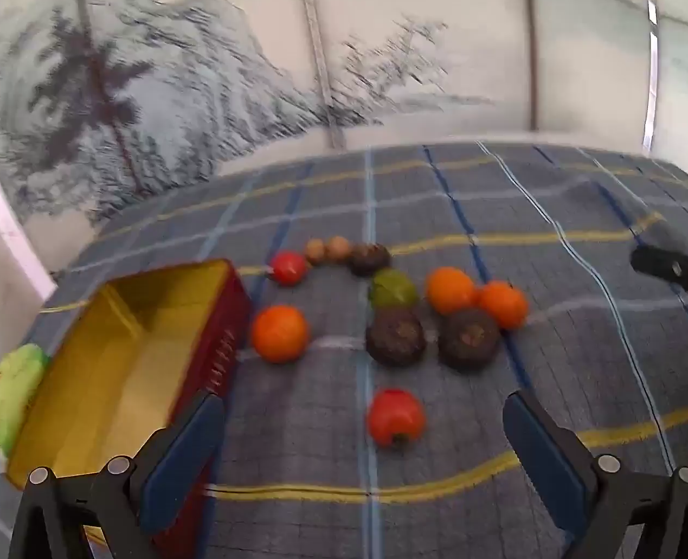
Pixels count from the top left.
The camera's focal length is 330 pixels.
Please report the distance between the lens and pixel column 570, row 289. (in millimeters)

About 236 mm

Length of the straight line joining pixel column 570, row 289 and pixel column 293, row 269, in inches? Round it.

About 10 in

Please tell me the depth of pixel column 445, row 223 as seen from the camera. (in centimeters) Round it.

About 35 cm

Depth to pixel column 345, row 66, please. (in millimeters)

About 620 mm

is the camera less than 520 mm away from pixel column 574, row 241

Yep

